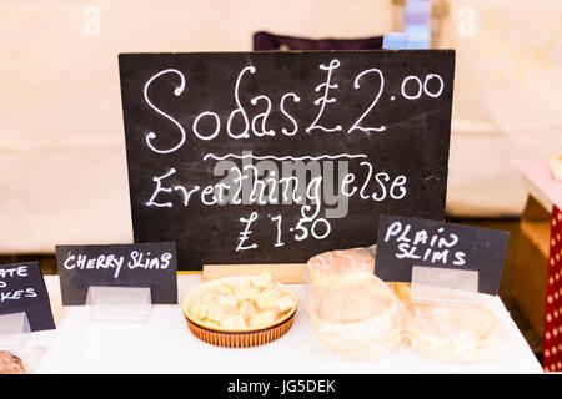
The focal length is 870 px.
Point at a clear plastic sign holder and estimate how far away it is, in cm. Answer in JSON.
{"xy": [445, 286], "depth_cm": 102.3}
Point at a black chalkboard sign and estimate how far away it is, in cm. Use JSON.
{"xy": [284, 147], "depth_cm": 109.6}
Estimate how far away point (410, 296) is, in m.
1.015
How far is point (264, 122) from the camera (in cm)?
108.6
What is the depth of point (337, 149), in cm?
110.0
